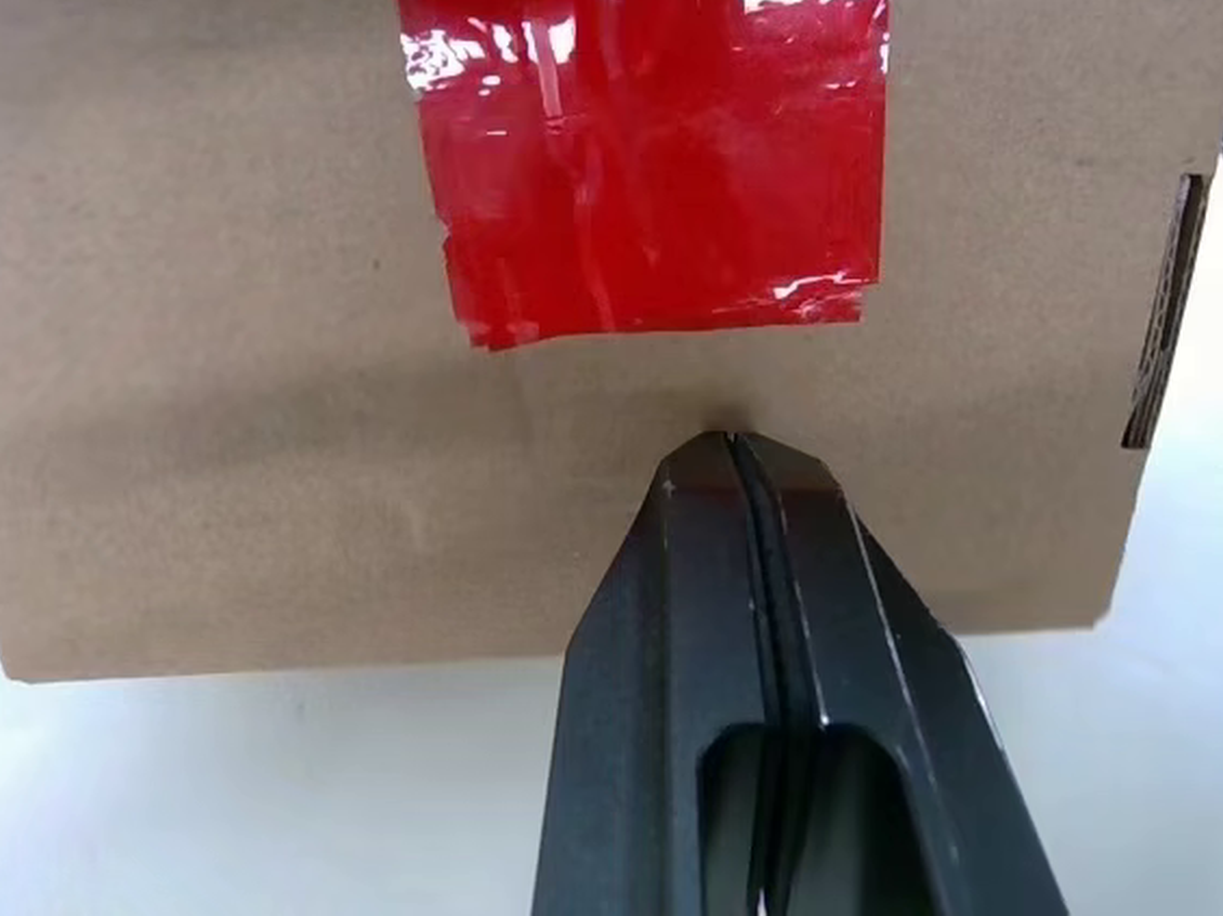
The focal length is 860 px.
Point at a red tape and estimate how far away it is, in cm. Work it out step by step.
Location: (646, 66)
Endpoints: (420, 115), (883, 120)
Apparent span = √((883 - 420)² + (120 - 115)²) = 463 px
True span ≈ 4.1 cm
Depth = focal length × true span / apparent span = 860 × 4.1 / 463 = 7.6 cm
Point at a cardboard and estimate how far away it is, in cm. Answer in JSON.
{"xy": [256, 455], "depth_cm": 9.2}
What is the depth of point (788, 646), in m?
0.063
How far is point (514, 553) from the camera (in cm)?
9.7
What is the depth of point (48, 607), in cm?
10.0
